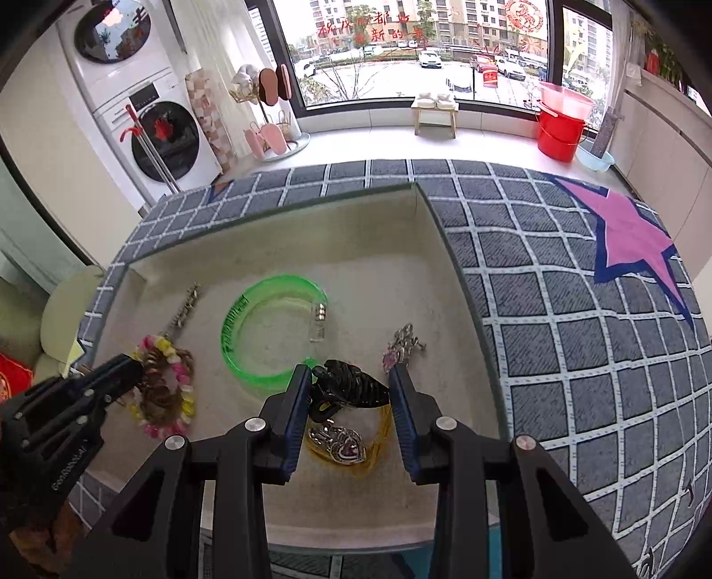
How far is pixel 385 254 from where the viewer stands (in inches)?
7.52

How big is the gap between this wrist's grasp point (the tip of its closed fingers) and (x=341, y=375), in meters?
0.011

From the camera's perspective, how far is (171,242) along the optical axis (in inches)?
8.20

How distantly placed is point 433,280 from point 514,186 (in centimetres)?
15.1

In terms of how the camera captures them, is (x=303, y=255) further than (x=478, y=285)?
Yes

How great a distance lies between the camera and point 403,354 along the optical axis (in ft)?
0.464

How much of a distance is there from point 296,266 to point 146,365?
0.133 metres

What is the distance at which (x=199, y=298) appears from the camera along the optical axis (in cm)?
20.2

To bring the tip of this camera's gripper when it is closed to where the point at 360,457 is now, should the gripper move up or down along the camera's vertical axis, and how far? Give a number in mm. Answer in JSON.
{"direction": "down", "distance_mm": 37}

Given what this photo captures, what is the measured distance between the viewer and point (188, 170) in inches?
49.71

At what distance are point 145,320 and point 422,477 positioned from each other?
25.7cm

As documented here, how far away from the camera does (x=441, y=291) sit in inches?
6.47

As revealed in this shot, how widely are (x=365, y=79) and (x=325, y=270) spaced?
183.5 centimetres

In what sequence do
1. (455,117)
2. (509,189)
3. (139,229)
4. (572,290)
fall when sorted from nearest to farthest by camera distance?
(572,290), (509,189), (139,229), (455,117)

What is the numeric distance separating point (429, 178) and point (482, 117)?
168.5cm

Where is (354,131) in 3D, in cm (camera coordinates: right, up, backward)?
(3.8, 114.9, -156.0)

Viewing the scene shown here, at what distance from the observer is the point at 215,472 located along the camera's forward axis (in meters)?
0.062

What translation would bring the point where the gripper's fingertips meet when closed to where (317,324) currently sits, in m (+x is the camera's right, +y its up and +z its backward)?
(-0.020, 0.025, -0.033)

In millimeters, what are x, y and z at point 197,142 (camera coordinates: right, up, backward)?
(-925, 992, -1273)

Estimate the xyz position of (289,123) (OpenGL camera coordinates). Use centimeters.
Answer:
(-38.9, 119.6, -149.4)

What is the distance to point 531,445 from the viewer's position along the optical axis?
58 millimetres

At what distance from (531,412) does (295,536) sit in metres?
0.143

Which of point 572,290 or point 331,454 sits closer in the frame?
point 331,454

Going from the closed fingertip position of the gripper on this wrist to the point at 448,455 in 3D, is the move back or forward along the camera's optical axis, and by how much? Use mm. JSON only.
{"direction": "back", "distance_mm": 65}

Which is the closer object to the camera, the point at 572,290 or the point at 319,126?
the point at 572,290

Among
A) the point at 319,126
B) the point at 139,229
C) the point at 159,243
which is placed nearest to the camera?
the point at 159,243

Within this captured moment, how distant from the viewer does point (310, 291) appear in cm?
17.2
